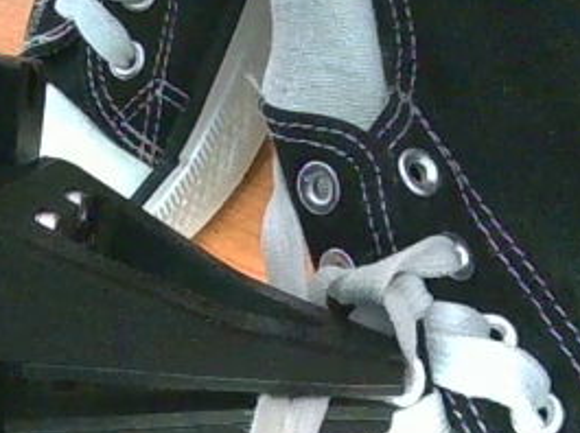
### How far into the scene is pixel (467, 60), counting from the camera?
17.0 centimeters

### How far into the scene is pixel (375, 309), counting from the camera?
15.4 centimeters

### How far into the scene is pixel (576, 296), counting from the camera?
15.6 centimeters

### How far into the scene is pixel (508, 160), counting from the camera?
16.5 centimeters

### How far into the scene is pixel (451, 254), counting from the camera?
16.0 centimeters

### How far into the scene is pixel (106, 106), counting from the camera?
21.8 centimeters

